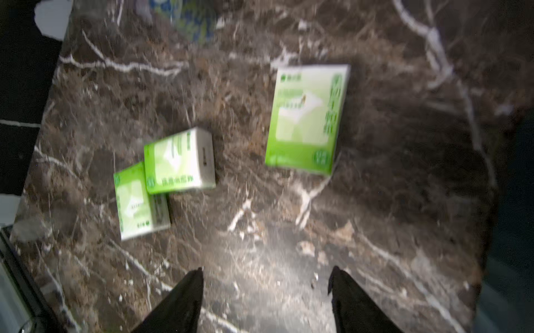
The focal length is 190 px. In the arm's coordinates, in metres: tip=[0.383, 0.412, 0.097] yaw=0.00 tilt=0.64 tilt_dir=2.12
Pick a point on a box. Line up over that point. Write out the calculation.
Box: at (178, 157)
Going straight down, the gripper lands at: (297, 237)
Gap right in the image ≈ -0.107 m
Gap up in the image ≈ 0.067 m
Image right, in the arm's axes = (cos(yaw), sin(yaw)) = (cos(0.00), sin(0.00)) = (1.000, 0.000)
Image up, in the arm's axes = (-sin(yaw), cos(yaw)) = (0.000, 1.000)
Move = gap right × image right + gap up × image up = -0.107 × (1.000, 0.000) + 0.067 × (0.000, 1.000) = (-0.107, 0.067) m
Goal = tip + move = (0.383, 0.412) + (-0.107, 0.067) = (0.276, 0.479) m
Length of the move = √((-0.107)² + 0.067²) = 0.126 m
Lined up already (within 0.02 m)? 0.126 ≥ 0.02, so no
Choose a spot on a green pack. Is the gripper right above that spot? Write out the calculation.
Green pack: at (310, 89)
Going straight down, the gripper lands at: (297, 237)
Gap right in the image ≈ 0.018 m
Gap up in the image ≈ 0.108 m
Image right, in the arm's axes = (cos(yaw), sin(yaw)) = (cos(0.00), sin(0.00)) = (1.000, 0.000)
Image up, in the arm's axes = (-sin(yaw), cos(yaw)) = (0.000, 1.000)
Move = gap right × image right + gap up × image up = 0.018 × (1.000, 0.000) + 0.108 × (0.000, 1.000) = (0.018, 0.108) m
Goal = tip + move = (0.383, 0.412) + (0.018, 0.108) = (0.401, 0.520) m
Length of the move = √(0.018² + 0.108²) = 0.109 m
Lined up (within 0.02 m)? 0.109 ≥ 0.02, so no
